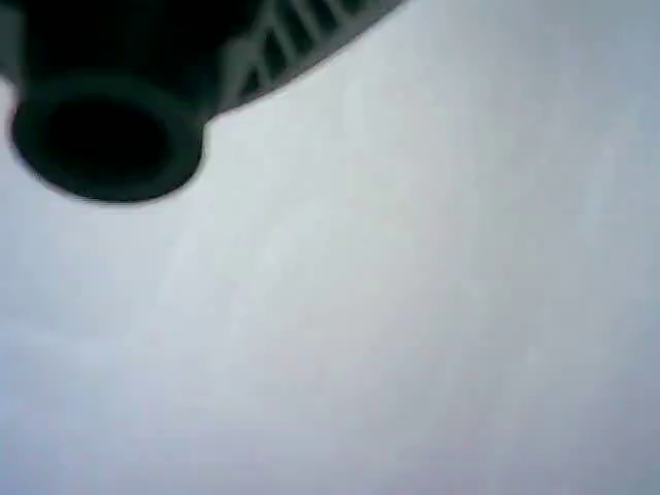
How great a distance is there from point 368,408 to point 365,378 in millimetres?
19

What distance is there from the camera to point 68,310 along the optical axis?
259mm

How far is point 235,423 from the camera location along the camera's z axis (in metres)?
0.27

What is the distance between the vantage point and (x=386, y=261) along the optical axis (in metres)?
0.26

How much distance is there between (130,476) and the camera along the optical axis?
0.28 metres

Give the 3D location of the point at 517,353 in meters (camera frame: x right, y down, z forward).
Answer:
(0.112, 0.065, 0.272)

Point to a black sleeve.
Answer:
(104,144)

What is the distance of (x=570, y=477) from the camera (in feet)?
0.94

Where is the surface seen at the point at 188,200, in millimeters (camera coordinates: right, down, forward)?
(-73, -21, 252)

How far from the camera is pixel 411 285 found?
10.37 inches

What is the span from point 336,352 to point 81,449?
15.7cm

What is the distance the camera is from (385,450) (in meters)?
0.28

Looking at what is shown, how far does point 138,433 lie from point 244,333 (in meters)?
0.09

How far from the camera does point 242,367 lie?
0.27 metres

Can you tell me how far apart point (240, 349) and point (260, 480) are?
0.268 ft
